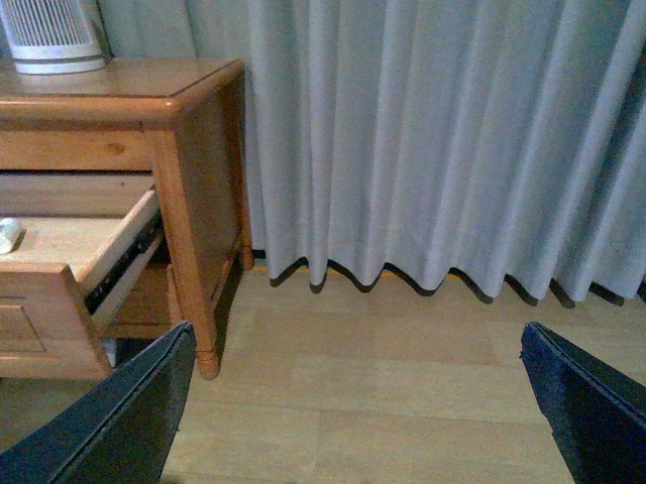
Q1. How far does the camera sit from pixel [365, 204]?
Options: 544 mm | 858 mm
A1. 858 mm

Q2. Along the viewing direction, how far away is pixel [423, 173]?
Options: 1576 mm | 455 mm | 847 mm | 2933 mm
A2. 847 mm

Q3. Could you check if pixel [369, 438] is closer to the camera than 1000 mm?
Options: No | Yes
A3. Yes

